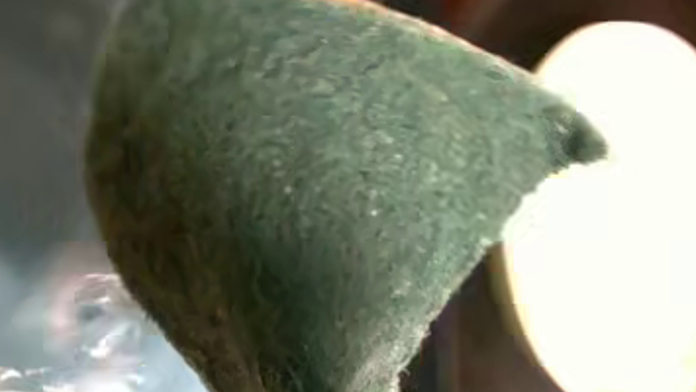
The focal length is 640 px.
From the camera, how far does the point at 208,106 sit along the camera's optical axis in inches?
3.29

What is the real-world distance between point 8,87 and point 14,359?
0.259 feet

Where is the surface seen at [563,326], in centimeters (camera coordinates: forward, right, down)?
(30.8, 10.1, 6.2)

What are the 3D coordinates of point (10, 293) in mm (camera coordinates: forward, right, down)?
(175, -97, 28)

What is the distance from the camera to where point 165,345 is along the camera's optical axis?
0.199 metres

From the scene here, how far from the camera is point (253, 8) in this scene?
0.085 meters

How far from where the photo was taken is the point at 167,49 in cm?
8.5

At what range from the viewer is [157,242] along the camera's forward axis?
86 millimetres

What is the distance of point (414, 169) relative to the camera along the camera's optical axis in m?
0.088

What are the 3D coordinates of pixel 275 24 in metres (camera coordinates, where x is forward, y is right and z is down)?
(0.085, -0.010, -0.023)

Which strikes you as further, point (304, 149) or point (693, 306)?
point (693, 306)

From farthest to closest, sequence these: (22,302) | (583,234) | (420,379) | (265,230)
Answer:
1. (583,234)
2. (420,379)
3. (22,302)
4. (265,230)

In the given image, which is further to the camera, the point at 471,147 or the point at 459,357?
the point at 459,357

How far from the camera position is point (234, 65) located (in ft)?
0.276

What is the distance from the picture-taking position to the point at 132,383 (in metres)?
0.192

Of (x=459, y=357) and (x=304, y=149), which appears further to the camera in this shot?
(x=459, y=357)

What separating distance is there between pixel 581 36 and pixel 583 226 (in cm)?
9.4

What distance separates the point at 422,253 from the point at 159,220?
0.036 metres

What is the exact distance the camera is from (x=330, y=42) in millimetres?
86

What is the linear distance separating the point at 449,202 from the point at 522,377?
0.226 meters

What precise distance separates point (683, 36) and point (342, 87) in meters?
0.352

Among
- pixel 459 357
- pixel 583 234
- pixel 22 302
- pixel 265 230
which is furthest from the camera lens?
pixel 583 234

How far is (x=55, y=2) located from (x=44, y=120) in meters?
0.036
